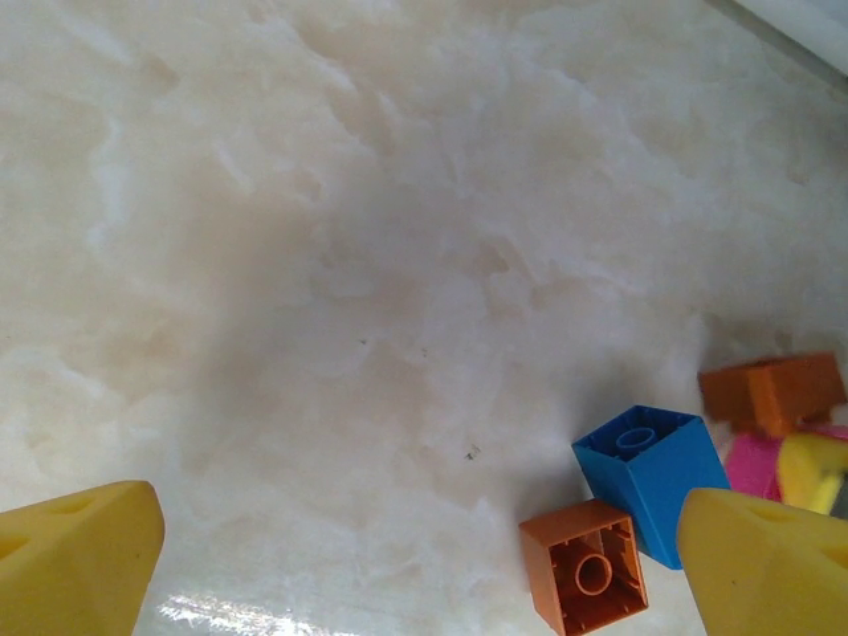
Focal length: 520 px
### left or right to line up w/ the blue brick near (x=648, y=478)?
Pretty sure it's right.

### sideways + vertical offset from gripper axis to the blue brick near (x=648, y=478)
It's 7.1 cm to the right and 4.2 cm down.

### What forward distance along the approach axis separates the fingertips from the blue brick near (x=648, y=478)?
5.4 cm in the pointing direction.

